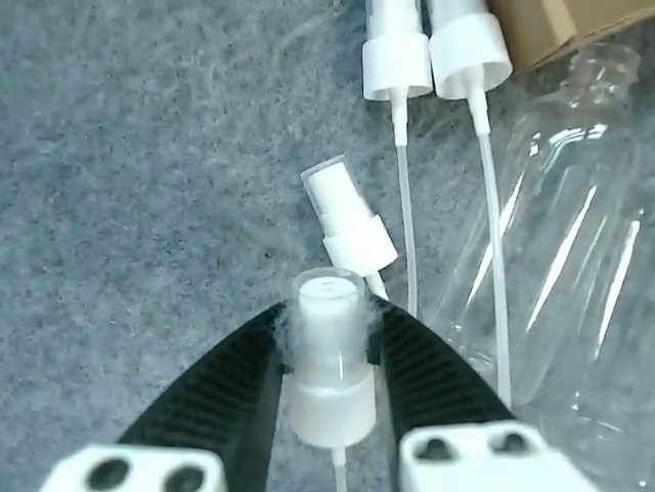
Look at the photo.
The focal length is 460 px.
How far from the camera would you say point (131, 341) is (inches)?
8 inches
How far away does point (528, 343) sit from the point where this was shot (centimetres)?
18 centimetres
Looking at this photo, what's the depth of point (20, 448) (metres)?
0.21 metres
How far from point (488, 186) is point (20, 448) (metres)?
0.23 metres
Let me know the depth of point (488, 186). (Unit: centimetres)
17 centimetres
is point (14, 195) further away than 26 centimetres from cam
no
